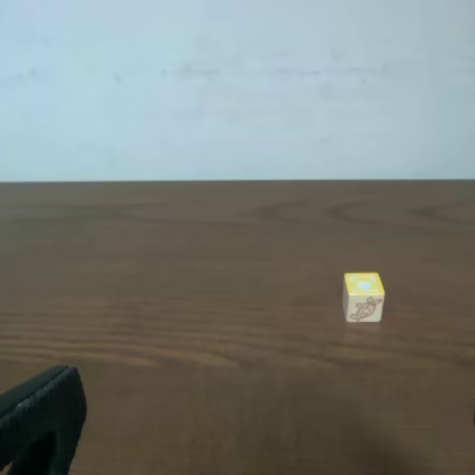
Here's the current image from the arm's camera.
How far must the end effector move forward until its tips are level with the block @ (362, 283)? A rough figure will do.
23 cm or so.
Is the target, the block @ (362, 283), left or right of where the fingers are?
I'd say right.
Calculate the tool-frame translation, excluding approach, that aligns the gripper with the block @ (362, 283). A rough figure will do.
It's 7 cm right and 12 cm down.
